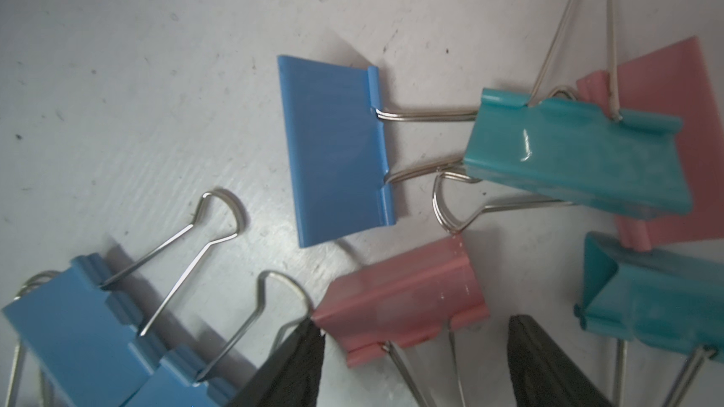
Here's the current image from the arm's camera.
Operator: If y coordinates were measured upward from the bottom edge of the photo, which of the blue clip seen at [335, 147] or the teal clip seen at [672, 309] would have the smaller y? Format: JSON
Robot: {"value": "the teal clip"}
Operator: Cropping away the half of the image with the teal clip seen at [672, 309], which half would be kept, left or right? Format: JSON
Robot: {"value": "left"}
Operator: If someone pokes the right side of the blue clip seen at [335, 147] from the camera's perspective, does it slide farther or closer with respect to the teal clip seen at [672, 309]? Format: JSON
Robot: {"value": "farther"}
